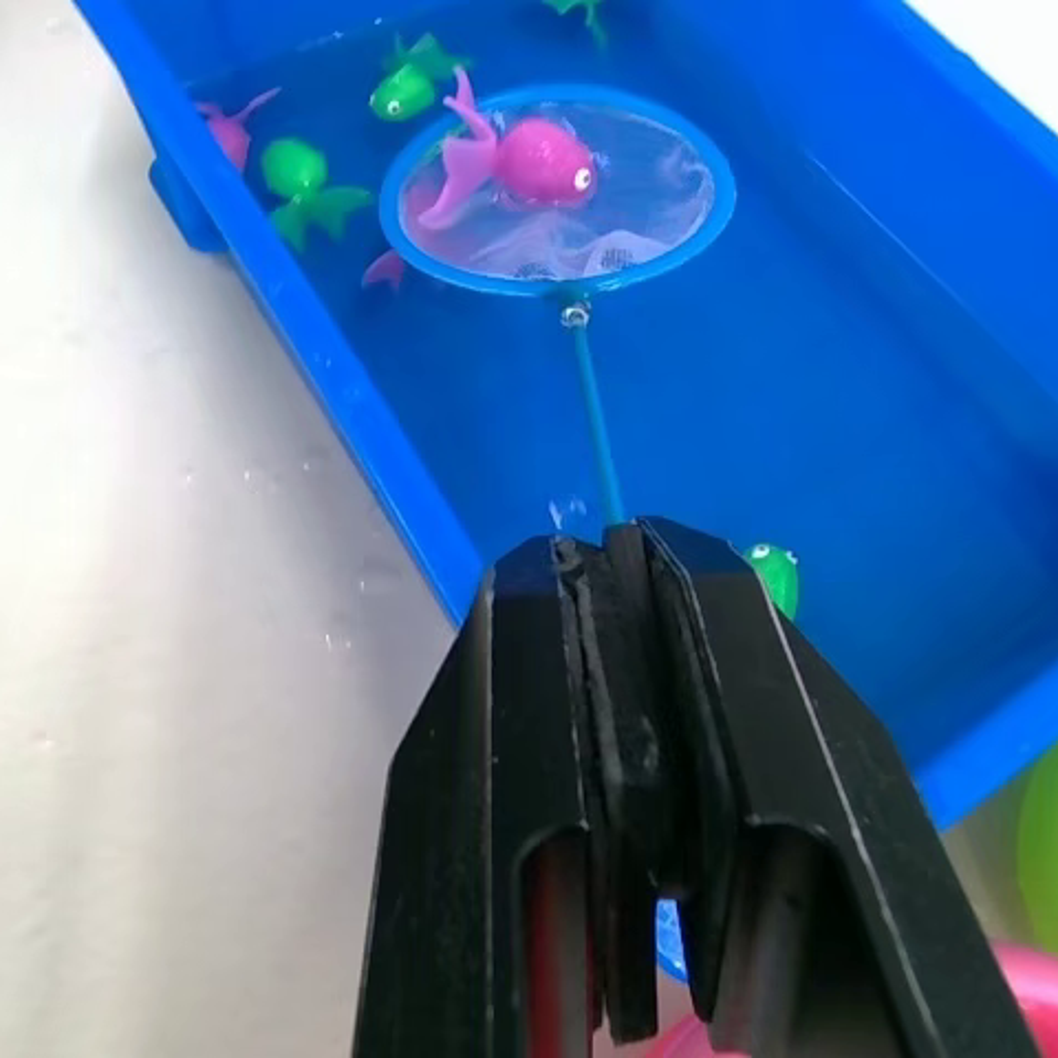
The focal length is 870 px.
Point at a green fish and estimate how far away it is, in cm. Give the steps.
Location: (298, 175)
Endpoints: (262, 164), (342, 229)
Size in the image = √((342 - 262)² + (229 - 164)²) = 103 px
Real size ≈ 3.1 cm
Depth = focal length · real size / size in the image = 870 · 3.1 / 103 = 26.2 cm
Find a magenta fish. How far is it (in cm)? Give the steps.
Location: (536, 164)
Endpoints: (442, 147), (595, 182)
Size in the image = √((595 - 442)² + (182 - 147)²) = 157 px
Real size ≈ 3.7 cm
Depth = focal length · real size / size in the image = 870 · 3.7 / 157 = 20.5 cm
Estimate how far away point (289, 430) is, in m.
0.244
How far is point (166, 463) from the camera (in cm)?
24.0
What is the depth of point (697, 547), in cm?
8.0
